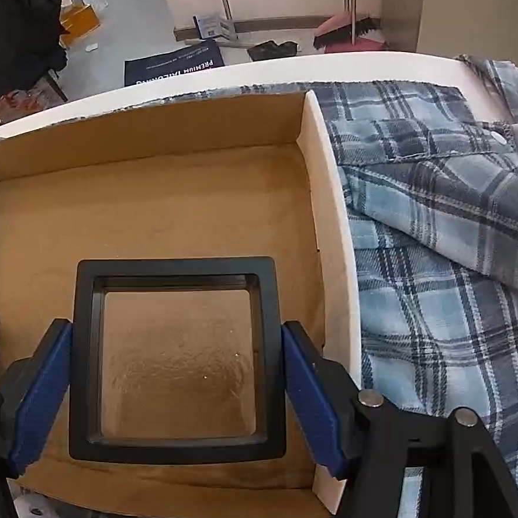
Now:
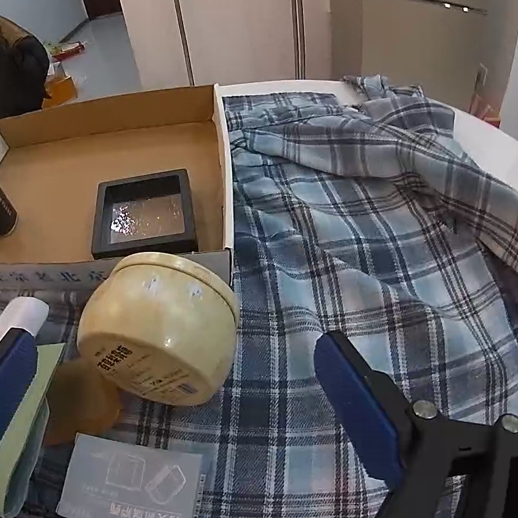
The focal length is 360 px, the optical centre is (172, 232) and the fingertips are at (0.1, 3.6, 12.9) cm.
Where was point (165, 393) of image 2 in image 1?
out of view
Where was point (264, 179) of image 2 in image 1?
[384, 289]
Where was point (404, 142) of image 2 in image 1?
out of view
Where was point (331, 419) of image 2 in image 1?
out of view
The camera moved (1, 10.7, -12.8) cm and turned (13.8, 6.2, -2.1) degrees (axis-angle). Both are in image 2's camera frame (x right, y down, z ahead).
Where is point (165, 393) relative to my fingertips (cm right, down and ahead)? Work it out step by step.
In image 1: out of view, so can't triangulate
Estimated depth ≈ 15.9 cm
Right of the camera ≈ -0.3 cm
Down from the camera ≈ 7.6 cm
Offset = (right, down, depth) - fingertips = (-0.3, 7.6, 15.9) - (0.1, 3.6, 12.9) = (-0.4, 4.0, 3.0) cm
Between the fingers? no
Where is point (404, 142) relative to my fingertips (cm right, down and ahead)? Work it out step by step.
In image 1: out of view, so can't triangulate
Estimated depth ≈ 21.8 cm
Right of the camera ≈ 16.9 cm
Down from the camera ≈ -6.6 cm
Offset = (right, down, depth) - fingertips = (16.9, -6.6, 21.8) - (0.1, 3.6, 12.9) = (16.8, -10.2, 8.9) cm
Between the fingers? no
